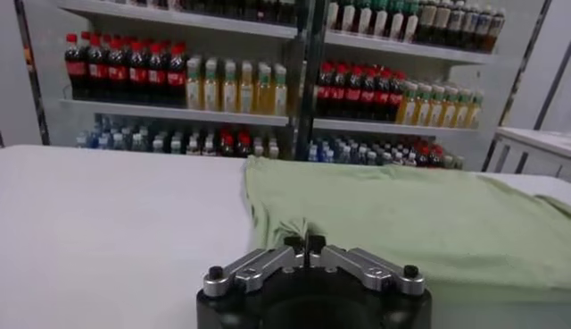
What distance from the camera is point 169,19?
1078 millimetres

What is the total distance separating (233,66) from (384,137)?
2.954ft

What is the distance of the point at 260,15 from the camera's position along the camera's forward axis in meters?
1.17

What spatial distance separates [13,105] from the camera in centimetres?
161.2

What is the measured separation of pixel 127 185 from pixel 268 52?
1181mm

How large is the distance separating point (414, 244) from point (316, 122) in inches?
37.31

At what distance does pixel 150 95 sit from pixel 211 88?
0.24 metres

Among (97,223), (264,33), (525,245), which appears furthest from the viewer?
(264,33)

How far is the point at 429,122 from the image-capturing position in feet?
4.61

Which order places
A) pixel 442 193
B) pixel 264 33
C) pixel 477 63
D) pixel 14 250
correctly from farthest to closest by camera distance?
pixel 477 63, pixel 264 33, pixel 442 193, pixel 14 250

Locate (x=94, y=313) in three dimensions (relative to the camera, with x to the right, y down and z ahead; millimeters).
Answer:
(-161, 121, 246)

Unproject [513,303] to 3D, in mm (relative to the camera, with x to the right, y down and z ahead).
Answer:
(242, 142, 310)

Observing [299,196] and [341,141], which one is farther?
[341,141]

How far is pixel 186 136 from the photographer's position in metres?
1.37

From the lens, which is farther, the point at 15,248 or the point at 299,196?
the point at 299,196

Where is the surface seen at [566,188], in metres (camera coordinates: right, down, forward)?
(0.631, 0.042, 0.655)

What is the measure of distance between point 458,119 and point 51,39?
5.738 feet

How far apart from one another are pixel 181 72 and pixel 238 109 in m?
0.26

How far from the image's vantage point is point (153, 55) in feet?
3.69

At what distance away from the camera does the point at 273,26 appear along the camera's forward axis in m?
1.14

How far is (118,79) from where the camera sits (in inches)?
44.04

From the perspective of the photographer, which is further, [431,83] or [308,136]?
[431,83]

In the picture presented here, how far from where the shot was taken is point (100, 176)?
0.46 meters
